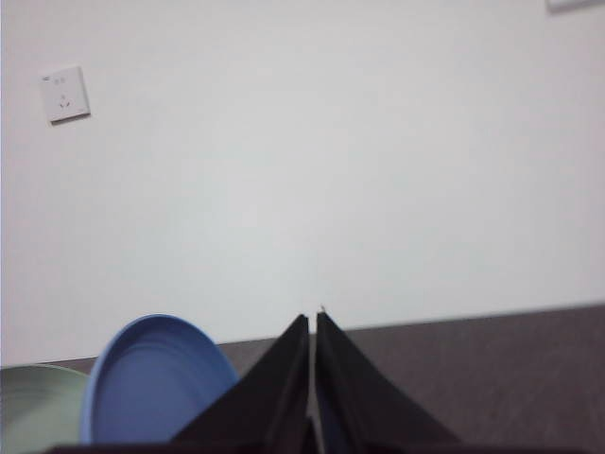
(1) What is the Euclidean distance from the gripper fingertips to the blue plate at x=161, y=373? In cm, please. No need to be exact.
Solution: About 26 cm from the blue plate at x=161, y=373.
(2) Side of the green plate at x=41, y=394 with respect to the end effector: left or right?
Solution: I'd say left.
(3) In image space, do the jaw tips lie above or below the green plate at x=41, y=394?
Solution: In the image, the jaw tips are above the green plate at x=41, y=394.
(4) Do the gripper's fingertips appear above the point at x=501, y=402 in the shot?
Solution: Yes.
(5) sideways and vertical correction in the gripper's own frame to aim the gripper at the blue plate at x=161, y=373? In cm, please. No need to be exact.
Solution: It's 12 cm to the left and 16 cm down.
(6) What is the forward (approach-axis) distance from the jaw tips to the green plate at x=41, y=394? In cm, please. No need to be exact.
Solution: Estimated 22 cm.
